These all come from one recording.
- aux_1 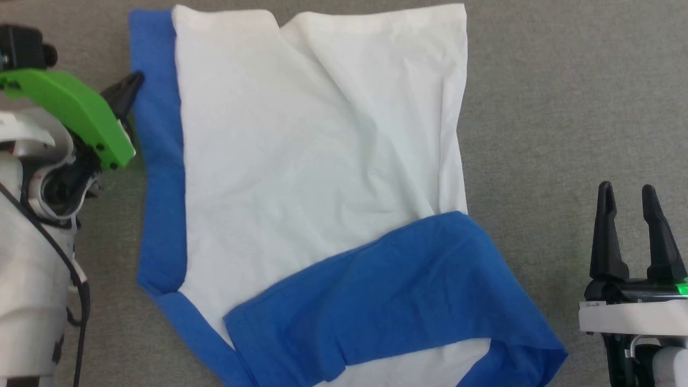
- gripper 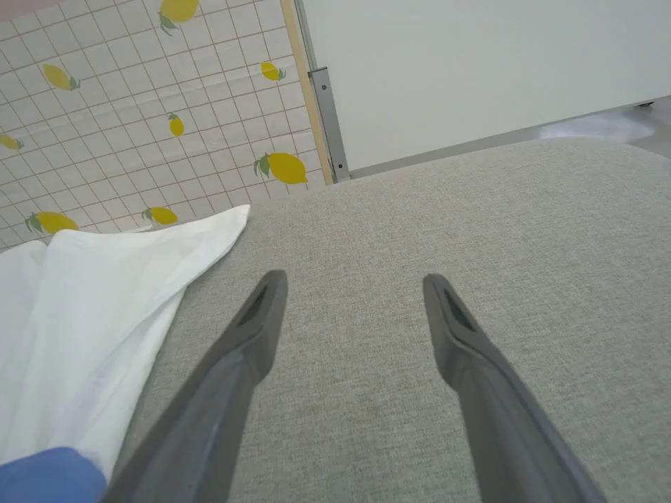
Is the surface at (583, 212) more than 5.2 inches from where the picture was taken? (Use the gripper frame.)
Yes

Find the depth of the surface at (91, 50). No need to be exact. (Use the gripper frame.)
The camera is 26 inches from the surface at (91, 50).

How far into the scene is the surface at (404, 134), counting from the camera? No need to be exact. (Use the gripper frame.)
Approximately 39 inches.

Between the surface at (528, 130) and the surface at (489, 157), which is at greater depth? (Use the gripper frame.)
It's the surface at (528, 130).

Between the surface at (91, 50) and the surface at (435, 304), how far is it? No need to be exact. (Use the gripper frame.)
roughly 34 inches

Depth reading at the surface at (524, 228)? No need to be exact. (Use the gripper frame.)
9 inches from the camera.

